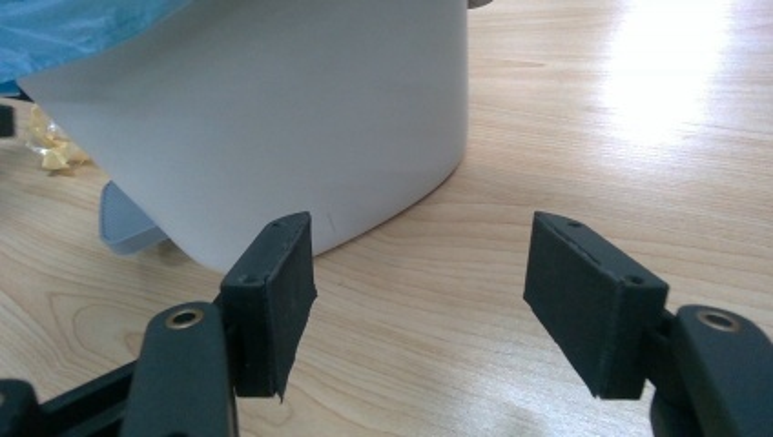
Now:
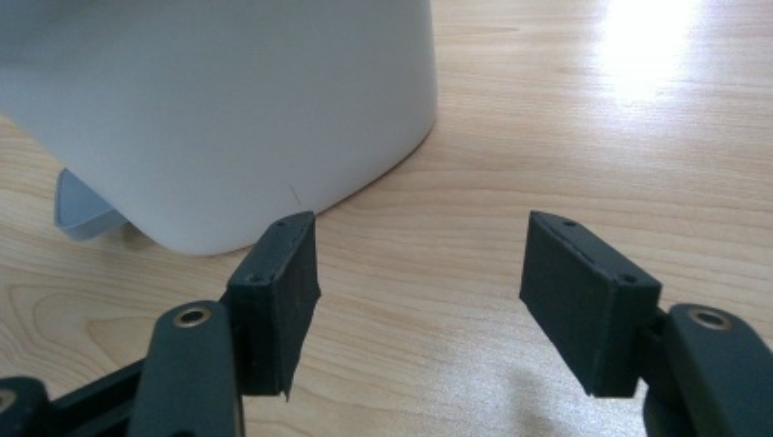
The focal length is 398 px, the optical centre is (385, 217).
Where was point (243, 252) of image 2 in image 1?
hidden
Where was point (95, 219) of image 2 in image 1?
[139, 235]
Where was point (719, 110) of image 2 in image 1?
[744, 157]
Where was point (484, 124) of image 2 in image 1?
[511, 159]
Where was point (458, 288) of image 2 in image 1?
[487, 322]
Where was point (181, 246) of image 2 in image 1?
[218, 266]
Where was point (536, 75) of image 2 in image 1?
[563, 112]
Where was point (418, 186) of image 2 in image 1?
[447, 217]
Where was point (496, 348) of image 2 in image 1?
[525, 384]
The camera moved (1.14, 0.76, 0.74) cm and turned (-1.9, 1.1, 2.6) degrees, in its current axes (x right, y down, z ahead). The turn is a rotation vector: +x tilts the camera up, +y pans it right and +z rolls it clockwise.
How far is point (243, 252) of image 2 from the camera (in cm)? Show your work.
Same point in image 1: hidden, so can't triangulate
Depth ≈ 19.3 cm
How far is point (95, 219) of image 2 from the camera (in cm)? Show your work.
Same point in image 1: (139, 235)
Lens distortion: small
Without the rotation = (139, 235) rotated by (1.9, -1.1, -2.6) degrees = (129, 233)
Disparity in x = 129 - 95 = 34 px
Pixels from centre = 129 - 385 = -256 px
Depth = (focal length × move right - pixels from centre × move ahead) / disparity = (398 × 1.14 - (-256) × 0.74) / 34 = (453.72 - (-189.44)) / 34 = 643.16 / 34 = 18.9 cm
